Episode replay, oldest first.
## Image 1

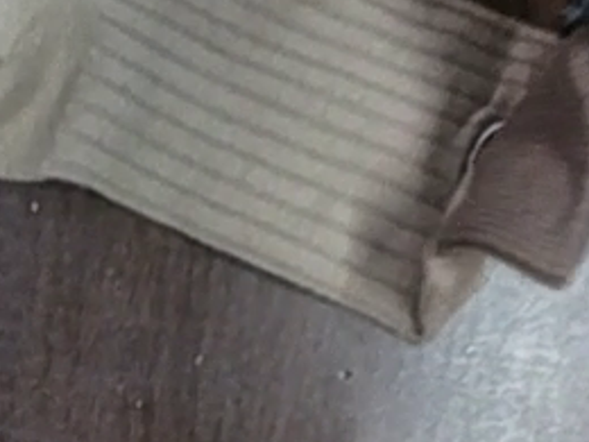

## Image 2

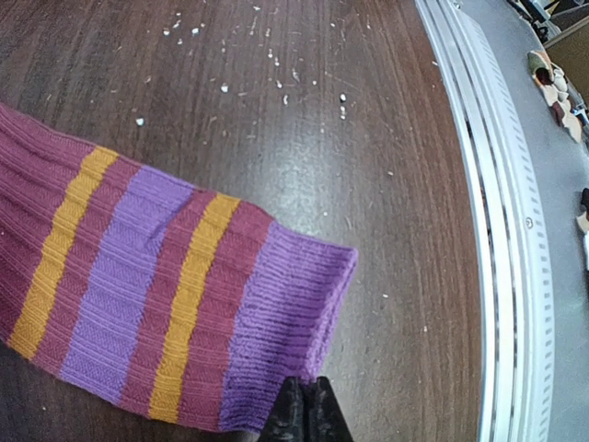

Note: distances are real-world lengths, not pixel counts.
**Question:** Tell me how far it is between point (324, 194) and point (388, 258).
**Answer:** Looks like 4.4 centimeters.

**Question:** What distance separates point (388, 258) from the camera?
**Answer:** Point (388, 258) sits about 14.8 centimeters away.

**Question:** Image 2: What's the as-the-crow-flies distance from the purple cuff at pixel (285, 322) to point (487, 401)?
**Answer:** Roughly 16.4 centimeters.

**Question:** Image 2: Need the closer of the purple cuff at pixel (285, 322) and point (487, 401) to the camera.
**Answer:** Closer: the purple cuff at pixel (285, 322)

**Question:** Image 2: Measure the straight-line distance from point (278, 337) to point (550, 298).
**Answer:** Somewhere around 27.0 centimeters.

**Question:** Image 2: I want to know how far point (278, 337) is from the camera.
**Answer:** Roughly 10.4 centimeters.

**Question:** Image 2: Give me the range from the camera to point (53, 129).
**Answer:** Somewhere near 9.2 centimeters.

